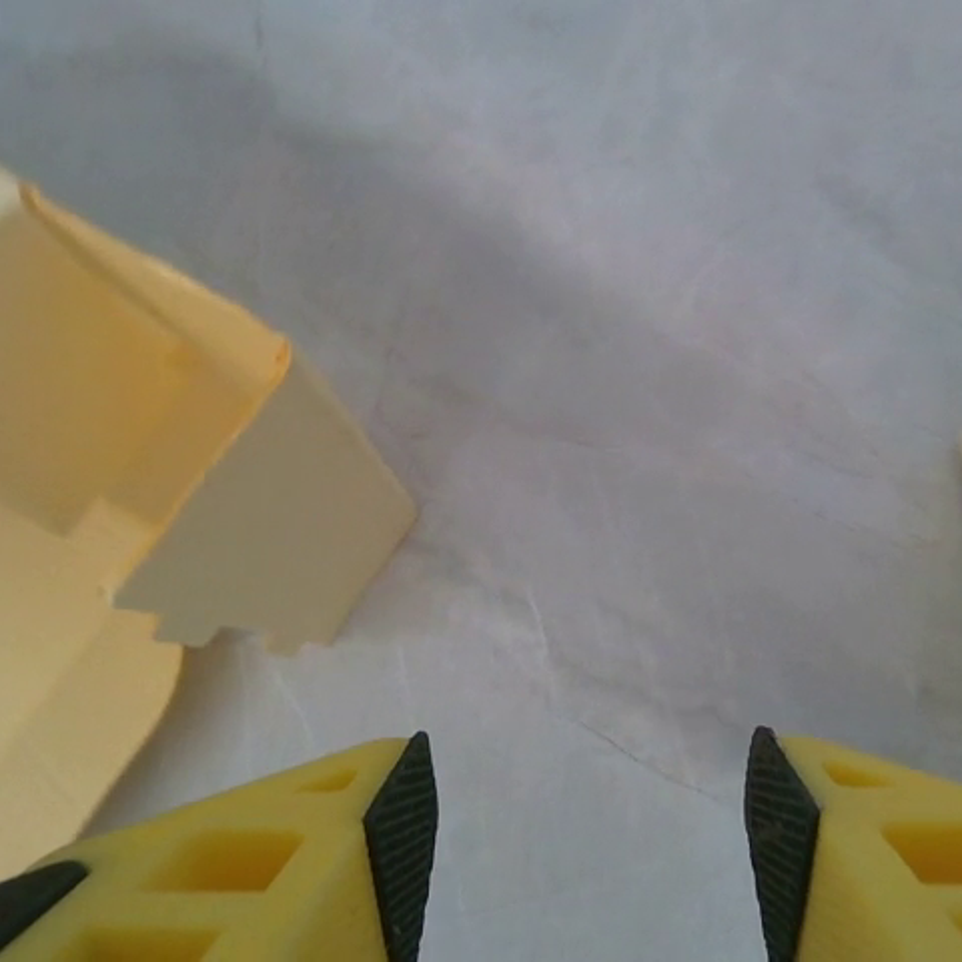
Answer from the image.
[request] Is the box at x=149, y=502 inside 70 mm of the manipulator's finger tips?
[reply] no
